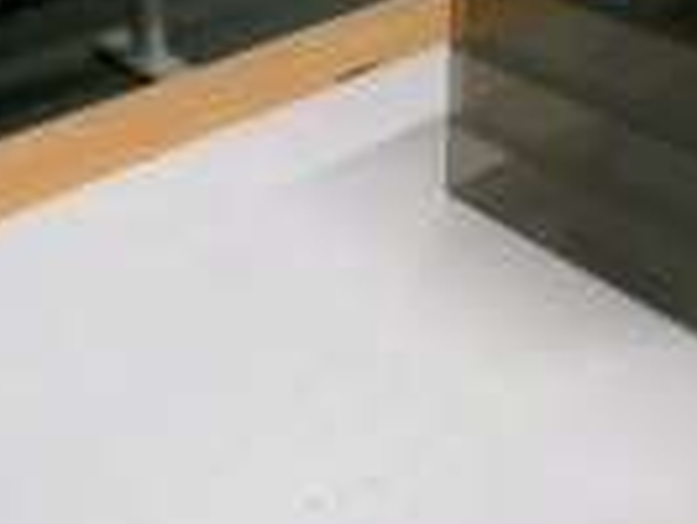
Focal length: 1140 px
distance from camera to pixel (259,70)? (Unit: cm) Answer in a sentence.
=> Pixel (259,70) appears at a camera distance of 60.6 centimetres.
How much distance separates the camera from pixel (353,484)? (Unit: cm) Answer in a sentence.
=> The distance from the camera to pixel (353,484) comes out to 34.8 centimetres.
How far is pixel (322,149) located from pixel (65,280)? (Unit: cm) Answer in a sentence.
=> Pixel (65,280) lies at a distance from pixel (322,149) of about 14.0 centimetres.
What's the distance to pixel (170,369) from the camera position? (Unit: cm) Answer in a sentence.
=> From the viewpoint of this photo, pixel (170,369) is 39.6 centimetres away.
